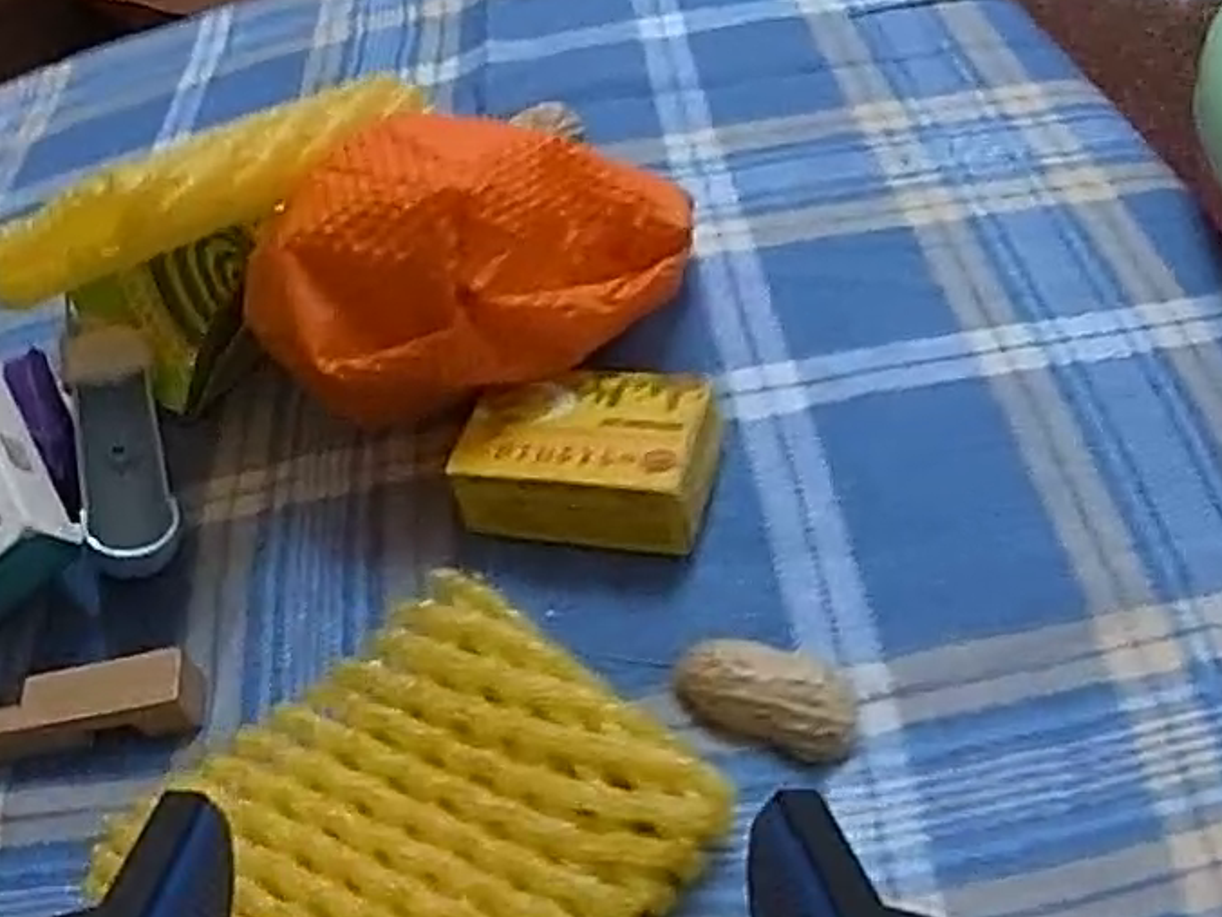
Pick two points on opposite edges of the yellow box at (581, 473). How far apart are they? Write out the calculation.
True span ≈ 3.0 cm
Opposite edges: (573, 549), (593, 371)
Apparent span = sqrt((593 - 573)^2 + (549 - 371)^2) = 179 px
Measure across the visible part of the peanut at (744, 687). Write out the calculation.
True span ≈ 2.9 cm
Opposite edges: (675, 665), (859, 726)
Apparent span = sqrt((859 - 675)^2 + (726 - 665)^2) = 194 px
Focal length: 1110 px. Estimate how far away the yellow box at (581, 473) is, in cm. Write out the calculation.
Distance from the camera = focal length * true span / apparent span = 1110 * 3.0 / 179 = 18.6 cm
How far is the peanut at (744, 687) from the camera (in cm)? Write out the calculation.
Distance from the camera = focal length * true span / apparent span = 1110 * 2.9 / 194 = 16.6 cm
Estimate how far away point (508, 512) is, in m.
0.185
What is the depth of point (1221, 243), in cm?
19.3
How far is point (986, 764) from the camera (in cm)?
14.6
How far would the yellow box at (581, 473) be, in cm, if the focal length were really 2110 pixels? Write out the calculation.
Distance from the camera = focal length * true span / apparent span = 2110 * 3.0 / 179 = 35.4 cm
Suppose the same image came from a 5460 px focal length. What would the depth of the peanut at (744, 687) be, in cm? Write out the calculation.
Distance from the camera = focal length * true span / apparent span = 5460 * 2.9 / 194 = 81.6 cm
